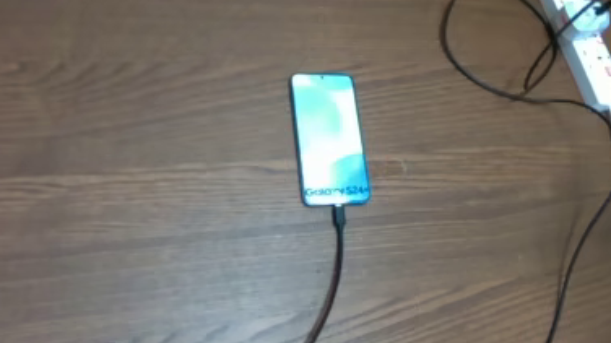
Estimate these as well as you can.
Horizontally in the image, is the white plug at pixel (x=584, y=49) on the left or the right of the phone? Format: JSON
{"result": "right"}
is the phone narrow enough for a gripper opening of 5 cm? Format: JSON
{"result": false}
If the white plug is your reference, is the phone up or down in this image? Format: JSON
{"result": "down"}
